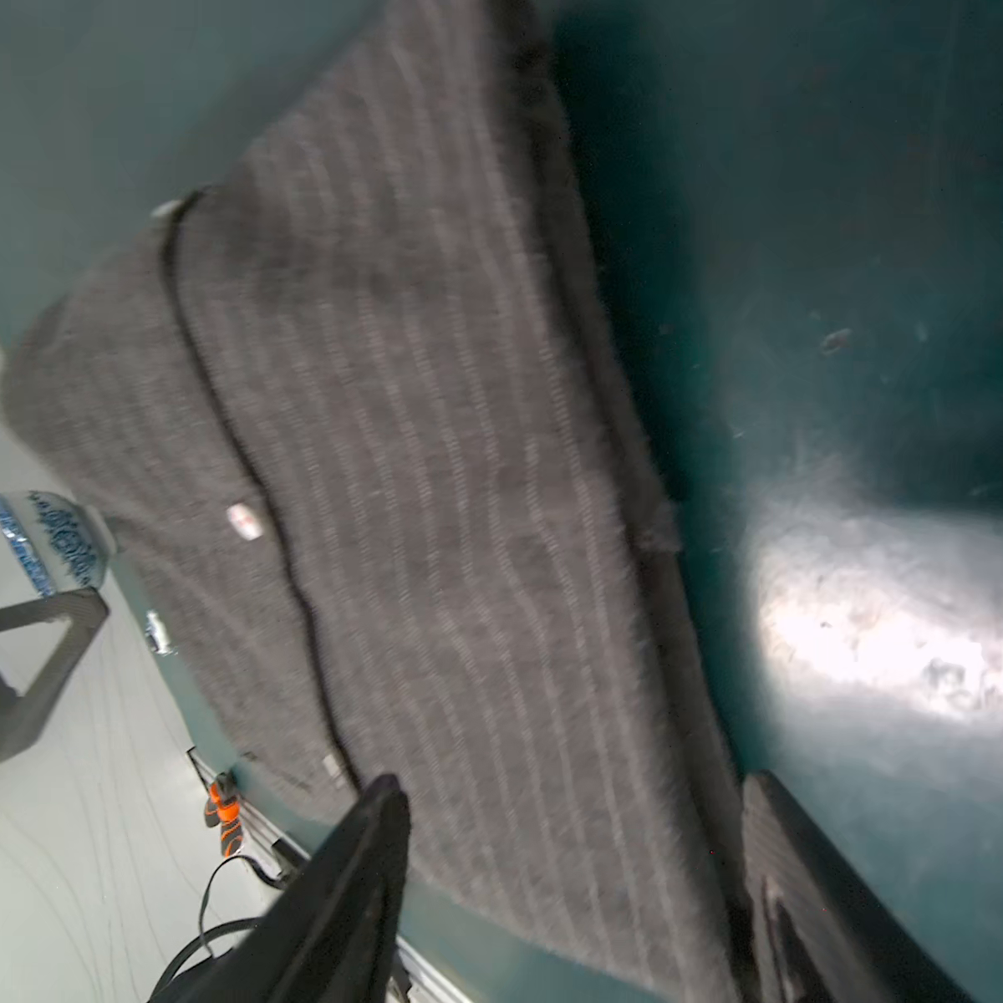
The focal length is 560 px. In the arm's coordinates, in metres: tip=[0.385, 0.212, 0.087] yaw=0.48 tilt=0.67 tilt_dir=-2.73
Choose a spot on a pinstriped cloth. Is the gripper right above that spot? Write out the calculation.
Pinstriped cloth: pixel (320, 360)
Where the gripper would land: (717, 602)
Gap right in the image ≈ -0.091 m
Gap up in the image ≈ 0.054 m
Image right, in the arm's axes = (cos(yaw), sin(yaw)) = (cos(0.48), sin(0.48)) = (0.887, 0.462)
Image up, in the arm's axes = (-sin(yaw), cos(yaw)) = (-0.462, 0.887)
Move = gap right × image right + gap up × image up = -0.091 × (0.887, 0.462) + 0.054 × (-0.462, 0.887) = (-0.106, 0.006) m
Goal = tip + move = (0.385, 0.212) + (-0.106, 0.006) = (0.279, 0.218) m
Distance to move = √((-0.106)² + 0.006²) = 0.106 m
Lined up (within 0.02 m)? 0.106 ≥ 0.02, so no
